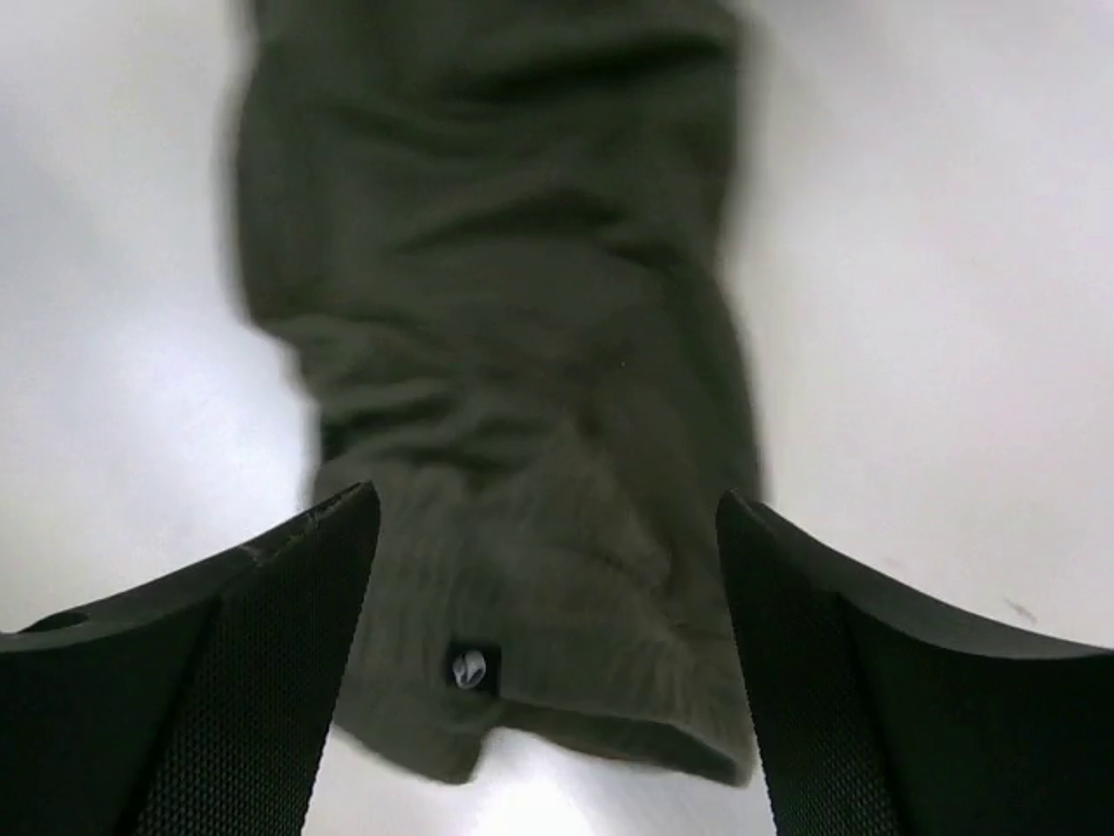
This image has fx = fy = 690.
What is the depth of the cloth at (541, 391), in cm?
30.4
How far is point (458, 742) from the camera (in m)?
0.266
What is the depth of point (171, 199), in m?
0.315
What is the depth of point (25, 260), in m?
0.317
